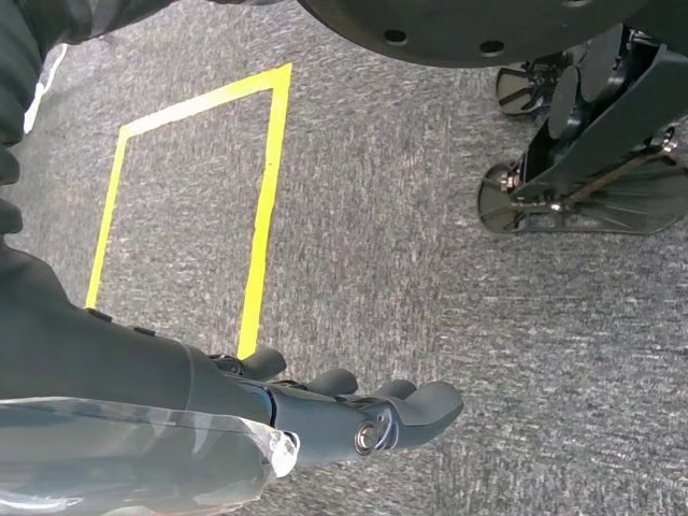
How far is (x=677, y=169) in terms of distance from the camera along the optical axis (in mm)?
589

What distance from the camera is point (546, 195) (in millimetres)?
608

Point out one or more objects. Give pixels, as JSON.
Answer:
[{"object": "yellow tape rectangle", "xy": [194, 205]}]

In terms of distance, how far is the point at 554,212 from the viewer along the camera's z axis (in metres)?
0.643

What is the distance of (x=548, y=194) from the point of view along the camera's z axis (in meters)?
0.607

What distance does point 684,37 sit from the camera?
241mm

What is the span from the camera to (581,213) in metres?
0.636
